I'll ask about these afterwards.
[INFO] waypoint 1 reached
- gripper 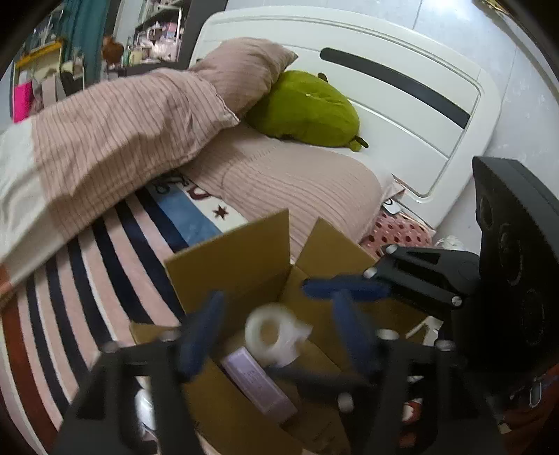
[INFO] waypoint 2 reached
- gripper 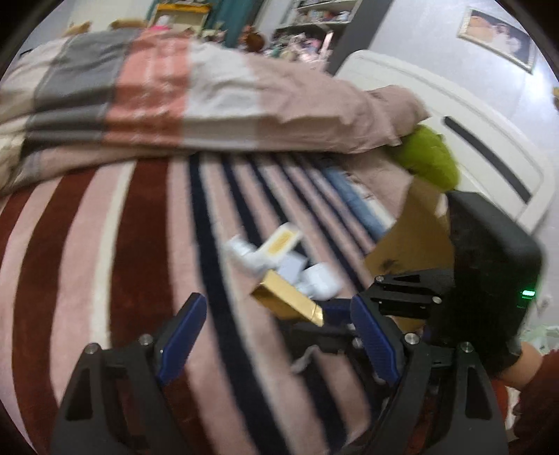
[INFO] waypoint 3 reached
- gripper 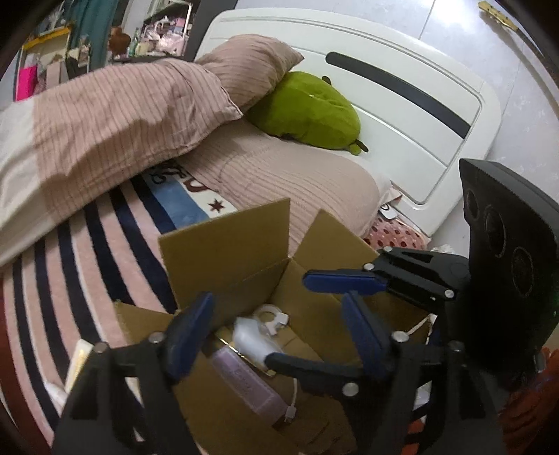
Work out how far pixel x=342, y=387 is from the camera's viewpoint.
That's 3.0 inches.
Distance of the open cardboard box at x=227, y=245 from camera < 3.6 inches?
no
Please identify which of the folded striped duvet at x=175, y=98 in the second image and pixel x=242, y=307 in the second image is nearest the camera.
That's pixel x=242, y=307 in the second image.
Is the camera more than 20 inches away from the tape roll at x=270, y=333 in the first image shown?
no
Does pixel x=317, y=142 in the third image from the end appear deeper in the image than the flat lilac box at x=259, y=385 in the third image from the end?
yes
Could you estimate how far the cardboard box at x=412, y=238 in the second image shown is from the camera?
I'd estimate 10.1 inches.
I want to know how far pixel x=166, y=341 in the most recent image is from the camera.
I'd estimate 2.8 inches.
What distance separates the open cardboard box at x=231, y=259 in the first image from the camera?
The depth is 7.3 inches.
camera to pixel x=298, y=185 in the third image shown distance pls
It's roughly 15.6 inches from the lens.
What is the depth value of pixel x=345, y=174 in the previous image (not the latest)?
Its depth is about 24.4 inches.
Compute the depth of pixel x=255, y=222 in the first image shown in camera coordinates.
Somewhere near 7.5 inches.
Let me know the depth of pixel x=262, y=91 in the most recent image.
Looks like 17.6 inches.
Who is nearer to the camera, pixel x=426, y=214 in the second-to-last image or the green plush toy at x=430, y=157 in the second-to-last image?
Pixel x=426, y=214 in the second-to-last image, by the look of it.
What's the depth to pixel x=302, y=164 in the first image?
18.4 inches or so.
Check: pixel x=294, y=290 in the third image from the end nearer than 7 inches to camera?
no
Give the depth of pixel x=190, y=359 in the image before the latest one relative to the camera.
Pixel x=190, y=359 in the image before the latest one sits about 6.3 inches away.
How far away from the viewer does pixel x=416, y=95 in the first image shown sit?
About 16.8 inches from the camera.
